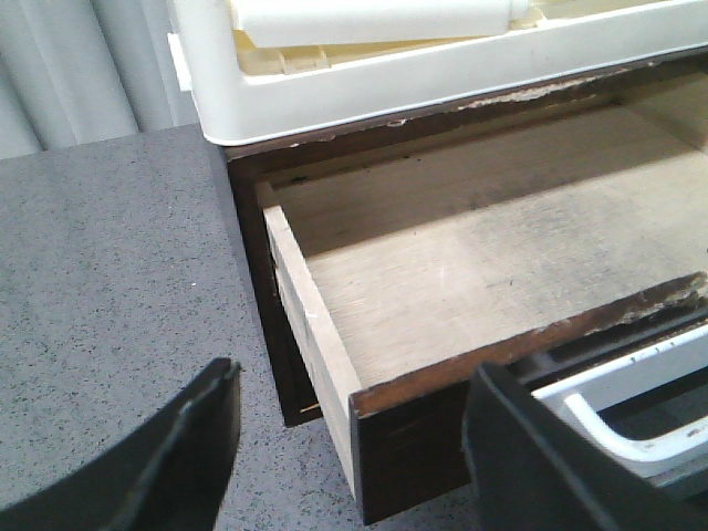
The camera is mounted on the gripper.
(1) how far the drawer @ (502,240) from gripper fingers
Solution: about 22.5 cm
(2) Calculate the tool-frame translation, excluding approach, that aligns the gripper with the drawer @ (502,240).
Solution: 9.0 cm to the right and 3.9 cm down
